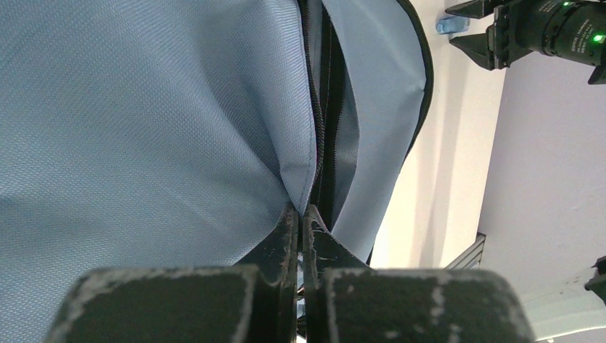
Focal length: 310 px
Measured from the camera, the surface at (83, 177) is 13.0 centimetres away.
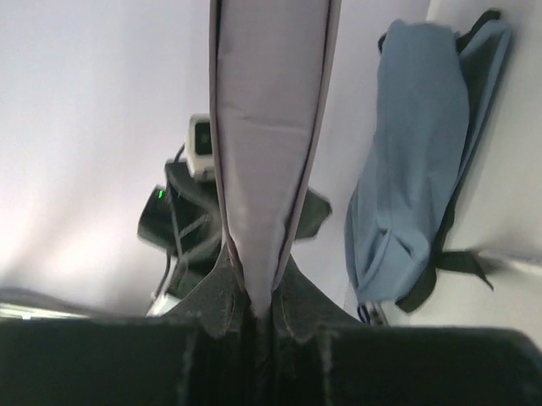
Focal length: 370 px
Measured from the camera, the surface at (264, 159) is 9.2 centimetres away.
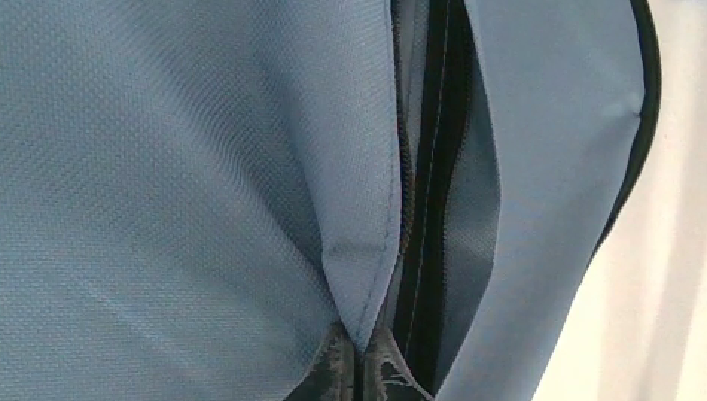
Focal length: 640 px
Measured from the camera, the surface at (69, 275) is 16.0 centimetres away.
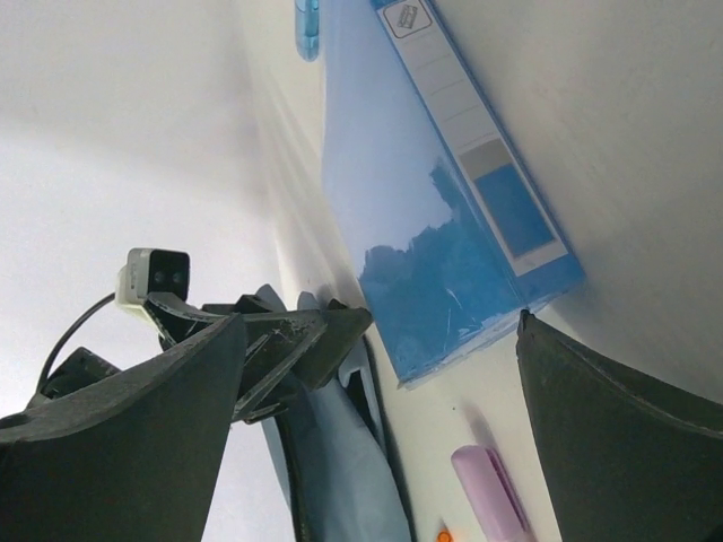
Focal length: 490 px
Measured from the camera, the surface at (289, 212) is 58.9 centimetres away.
